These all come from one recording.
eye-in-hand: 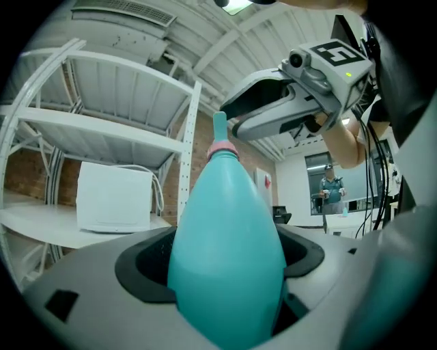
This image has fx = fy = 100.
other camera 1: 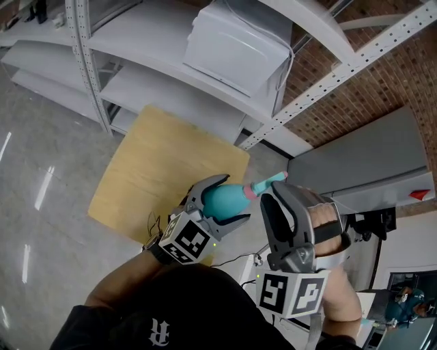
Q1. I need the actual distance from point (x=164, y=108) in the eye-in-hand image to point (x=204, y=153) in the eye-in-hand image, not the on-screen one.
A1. Around 2.7 ft

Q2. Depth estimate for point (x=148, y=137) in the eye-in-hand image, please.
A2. Around 1.2 ft

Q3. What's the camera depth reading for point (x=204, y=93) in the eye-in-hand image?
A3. Around 4.0 ft

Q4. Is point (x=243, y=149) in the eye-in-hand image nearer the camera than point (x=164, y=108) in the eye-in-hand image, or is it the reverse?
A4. Point (x=164, y=108) in the eye-in-hand image

